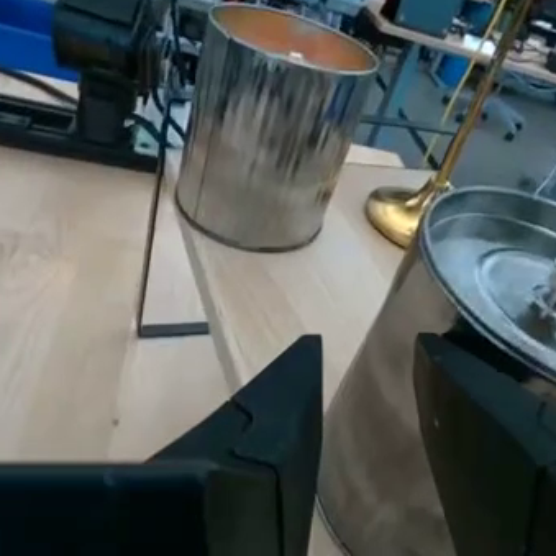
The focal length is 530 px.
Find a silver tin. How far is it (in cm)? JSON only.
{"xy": [286, 72], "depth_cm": 19.8}
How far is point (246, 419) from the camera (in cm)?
6.8
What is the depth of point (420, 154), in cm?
308.9
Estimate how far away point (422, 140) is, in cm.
329.2
